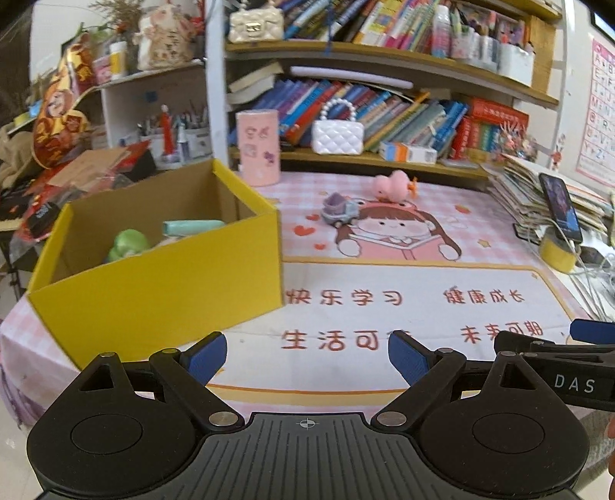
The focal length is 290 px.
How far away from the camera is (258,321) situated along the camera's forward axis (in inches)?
11.88

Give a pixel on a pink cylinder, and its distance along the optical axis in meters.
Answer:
(258, 148), 0.550 meters

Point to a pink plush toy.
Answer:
(394, 185)

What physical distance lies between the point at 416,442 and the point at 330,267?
0.330 metres

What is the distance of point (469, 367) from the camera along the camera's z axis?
0.084 m

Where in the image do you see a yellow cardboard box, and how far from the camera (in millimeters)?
(162,277), 215 millimeters

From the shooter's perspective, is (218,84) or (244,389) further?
(218,84)

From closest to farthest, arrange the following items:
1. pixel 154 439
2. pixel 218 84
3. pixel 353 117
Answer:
pixel 154 439
pixel 218 84
pixel 353 117

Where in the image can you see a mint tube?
(192, 226)

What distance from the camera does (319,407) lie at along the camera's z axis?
0.224 m

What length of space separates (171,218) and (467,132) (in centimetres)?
76.7

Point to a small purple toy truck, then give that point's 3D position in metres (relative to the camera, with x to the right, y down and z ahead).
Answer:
(340, 210), at (0.050, -0.088, 0.451)

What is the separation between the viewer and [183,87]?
2.657 feet

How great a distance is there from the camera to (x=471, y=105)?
2.100ft

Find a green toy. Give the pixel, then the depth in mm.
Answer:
(129, 244), 307 mm

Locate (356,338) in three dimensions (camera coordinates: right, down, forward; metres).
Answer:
(0.048, 0.075, 0.286)

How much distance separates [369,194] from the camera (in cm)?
58.4

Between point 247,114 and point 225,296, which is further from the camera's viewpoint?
point 247,114

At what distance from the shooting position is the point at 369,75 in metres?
0.588

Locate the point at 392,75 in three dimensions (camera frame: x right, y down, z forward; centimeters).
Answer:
(22.9, -52.0, 64.2)

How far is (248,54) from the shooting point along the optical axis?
615mm

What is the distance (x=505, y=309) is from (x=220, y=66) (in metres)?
0.738

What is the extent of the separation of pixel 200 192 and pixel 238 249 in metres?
0.210
